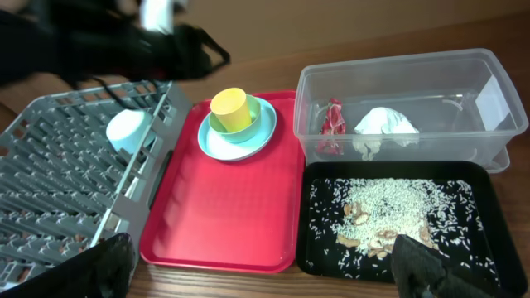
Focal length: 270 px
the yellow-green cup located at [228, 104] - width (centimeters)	7.0
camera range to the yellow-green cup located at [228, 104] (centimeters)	54.9
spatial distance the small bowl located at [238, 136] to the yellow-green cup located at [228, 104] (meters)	0.069
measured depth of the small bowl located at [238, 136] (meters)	0.565
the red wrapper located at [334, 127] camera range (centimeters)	53.1
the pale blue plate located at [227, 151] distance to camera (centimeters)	58.7
